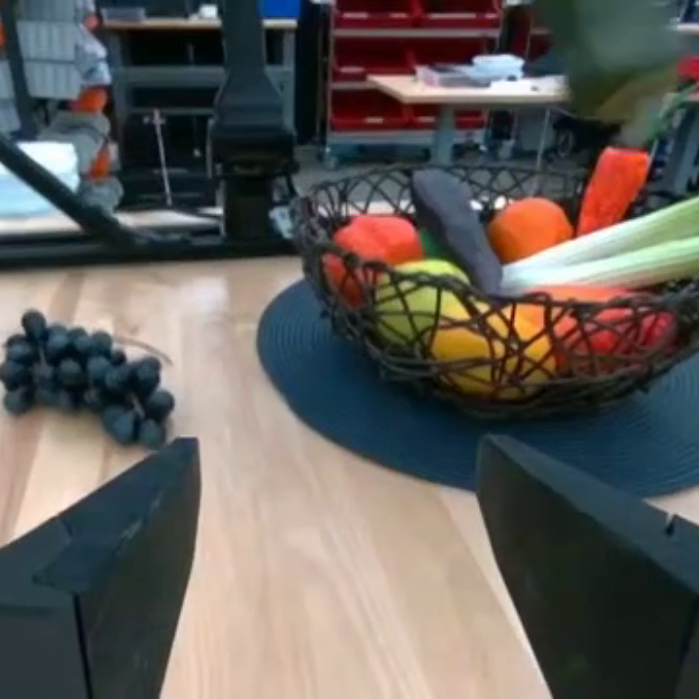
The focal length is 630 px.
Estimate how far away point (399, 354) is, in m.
0.396
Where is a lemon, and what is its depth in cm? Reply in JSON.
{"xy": [478, 348], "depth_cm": 35.6}
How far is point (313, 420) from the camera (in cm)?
41.2
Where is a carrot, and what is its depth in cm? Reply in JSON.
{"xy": [608, 185], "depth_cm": 49.2}
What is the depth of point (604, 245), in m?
0.423
